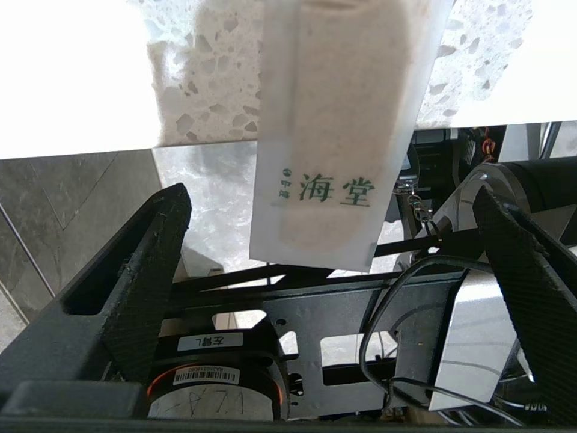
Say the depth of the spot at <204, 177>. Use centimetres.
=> That's 110.2 centimetres.
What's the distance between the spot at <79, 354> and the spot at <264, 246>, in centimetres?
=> Roughly 6.0 centimetres in a straight line.
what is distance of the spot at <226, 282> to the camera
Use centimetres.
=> It's about 25.0 centimetres away.
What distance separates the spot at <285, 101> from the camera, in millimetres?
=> Close to 94 millimetres.
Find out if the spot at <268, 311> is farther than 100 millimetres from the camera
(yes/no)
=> Yes
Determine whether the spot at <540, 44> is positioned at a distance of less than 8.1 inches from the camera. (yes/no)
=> Yes
